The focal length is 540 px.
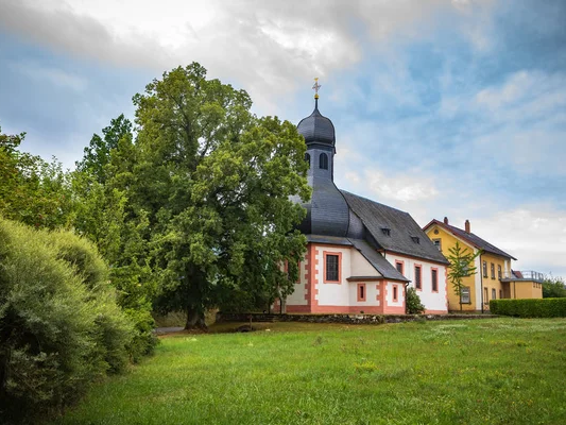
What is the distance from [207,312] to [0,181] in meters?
21.1

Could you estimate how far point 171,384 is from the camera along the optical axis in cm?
942

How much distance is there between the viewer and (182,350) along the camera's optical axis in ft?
51.2

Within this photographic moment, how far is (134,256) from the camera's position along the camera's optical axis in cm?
1330

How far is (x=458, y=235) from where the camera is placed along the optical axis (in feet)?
165

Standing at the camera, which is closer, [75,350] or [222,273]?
[75,350]

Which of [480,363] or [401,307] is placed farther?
[401,307]

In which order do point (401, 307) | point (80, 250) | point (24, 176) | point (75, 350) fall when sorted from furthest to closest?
point (401, 307)
point (24, 176)
point (80, 250)
point (75, 350)

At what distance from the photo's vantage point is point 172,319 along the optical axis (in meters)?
36.1

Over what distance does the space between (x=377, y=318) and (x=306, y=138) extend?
1304 centimetres

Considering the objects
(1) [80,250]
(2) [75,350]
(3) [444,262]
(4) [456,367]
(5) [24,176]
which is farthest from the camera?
(3) [444,262]

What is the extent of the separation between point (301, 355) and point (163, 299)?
13969 millimetres

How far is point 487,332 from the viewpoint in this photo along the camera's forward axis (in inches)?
791

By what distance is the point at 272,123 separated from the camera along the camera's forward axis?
2684 cm

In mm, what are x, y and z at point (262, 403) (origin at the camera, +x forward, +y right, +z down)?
(7718, -288, 2716)

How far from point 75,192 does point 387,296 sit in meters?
21.6

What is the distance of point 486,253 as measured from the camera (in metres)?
51.1

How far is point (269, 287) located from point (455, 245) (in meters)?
28.3

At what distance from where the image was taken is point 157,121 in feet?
85.8

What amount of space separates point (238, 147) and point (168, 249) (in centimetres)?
560

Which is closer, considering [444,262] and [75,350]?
[75,350]

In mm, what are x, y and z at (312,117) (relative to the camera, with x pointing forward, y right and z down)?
(35162, 1929, -6171)

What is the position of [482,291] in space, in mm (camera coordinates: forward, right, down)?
(49461, 18210, 7214)
